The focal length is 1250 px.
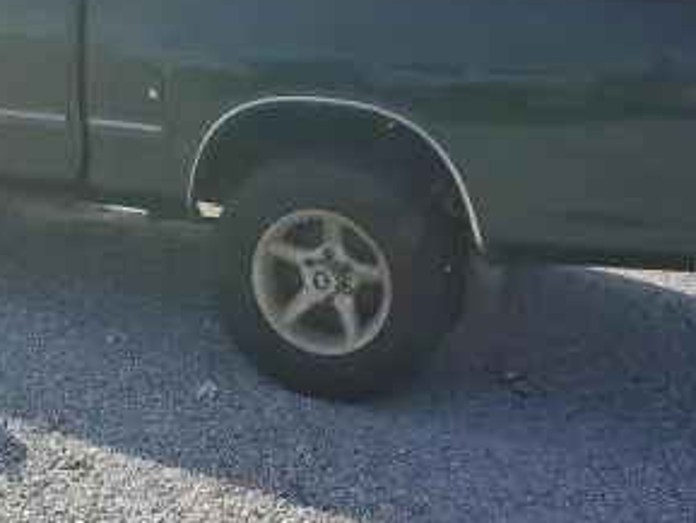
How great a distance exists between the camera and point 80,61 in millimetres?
4621

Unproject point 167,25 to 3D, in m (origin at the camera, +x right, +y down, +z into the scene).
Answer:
(-0.65, -0.86, 4.44)

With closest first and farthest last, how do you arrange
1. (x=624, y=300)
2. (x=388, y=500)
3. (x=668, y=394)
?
(x=388, y=500), (x=668, y=394), (x=624, y=300)

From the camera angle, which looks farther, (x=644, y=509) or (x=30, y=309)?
(x=30, y=309)

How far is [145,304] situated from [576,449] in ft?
6.57

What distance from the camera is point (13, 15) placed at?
4.70 meters

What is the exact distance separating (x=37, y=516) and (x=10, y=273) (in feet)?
7.53

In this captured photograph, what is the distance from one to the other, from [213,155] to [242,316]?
609mm

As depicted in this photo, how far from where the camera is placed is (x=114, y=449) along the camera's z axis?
4.10m

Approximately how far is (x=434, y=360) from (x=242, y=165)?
1035 millimetres

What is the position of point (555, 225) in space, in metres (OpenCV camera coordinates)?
(0.66, -0.12, 4.16)

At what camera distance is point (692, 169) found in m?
3.99

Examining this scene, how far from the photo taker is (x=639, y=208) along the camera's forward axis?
4065 mm

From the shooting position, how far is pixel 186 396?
4551 millimetres

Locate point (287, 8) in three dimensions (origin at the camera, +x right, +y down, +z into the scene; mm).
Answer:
(-204, -875, 4275)

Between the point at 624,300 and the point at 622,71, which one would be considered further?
the point at 624,300

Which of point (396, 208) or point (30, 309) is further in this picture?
point (30, 309)

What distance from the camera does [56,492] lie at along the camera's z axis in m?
3.78

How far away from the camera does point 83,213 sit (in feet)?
22.2

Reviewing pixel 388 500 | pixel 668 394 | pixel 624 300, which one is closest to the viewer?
pixel 388 500

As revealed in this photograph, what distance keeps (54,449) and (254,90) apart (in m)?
1.41

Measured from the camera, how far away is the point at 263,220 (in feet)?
14.6

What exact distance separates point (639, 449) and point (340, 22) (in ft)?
5.74
